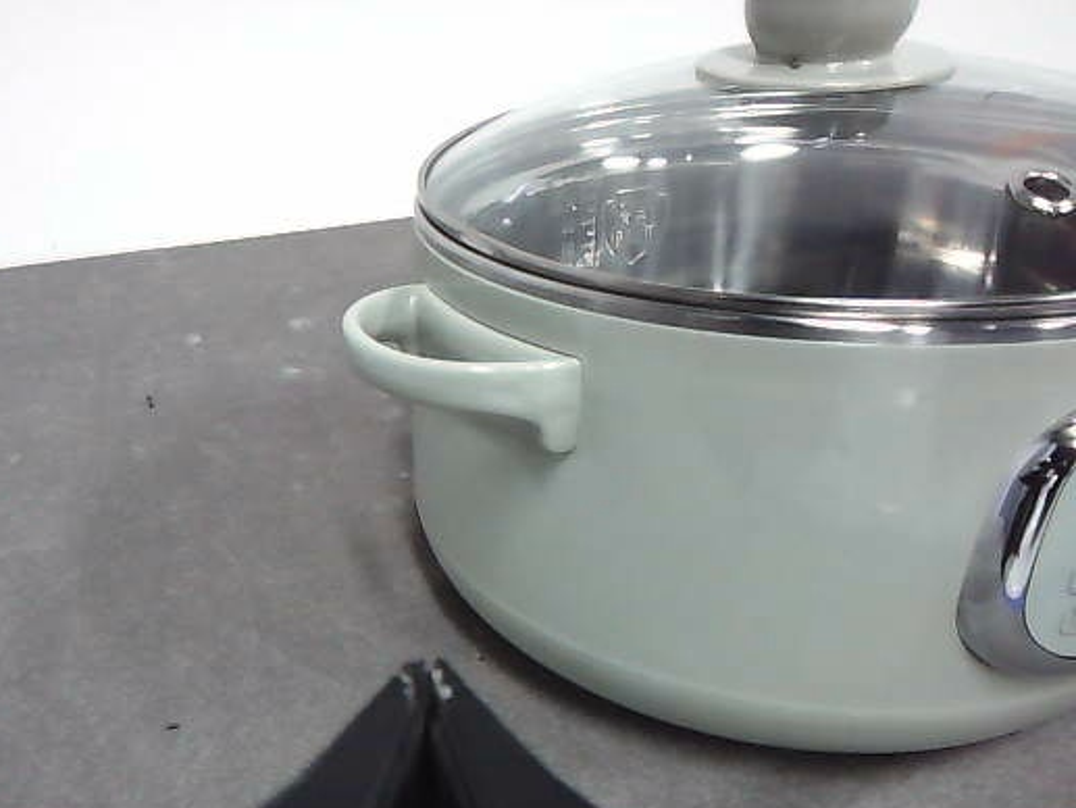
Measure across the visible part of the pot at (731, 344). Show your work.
Real size ≈ 19.4 cm
Edge pixels: (709, 55), (709, 731)
Apparent size = 731 - 55 = 676 px
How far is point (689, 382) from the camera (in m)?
0.210
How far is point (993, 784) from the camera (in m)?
0.260
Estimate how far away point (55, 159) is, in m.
0.710
